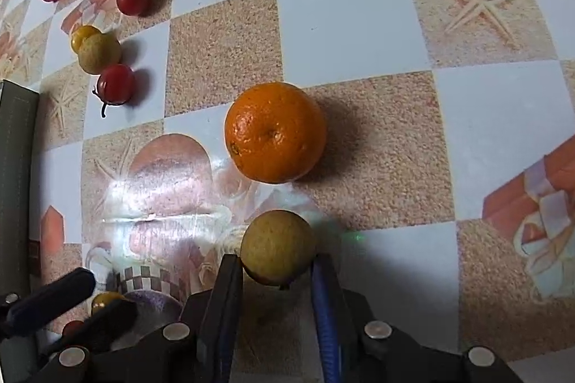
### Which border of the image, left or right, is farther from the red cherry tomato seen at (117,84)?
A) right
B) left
A

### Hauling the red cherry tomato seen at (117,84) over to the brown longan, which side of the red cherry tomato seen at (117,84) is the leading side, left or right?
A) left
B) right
B

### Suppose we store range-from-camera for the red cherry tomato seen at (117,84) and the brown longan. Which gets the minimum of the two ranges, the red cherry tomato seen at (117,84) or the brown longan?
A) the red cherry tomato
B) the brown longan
B

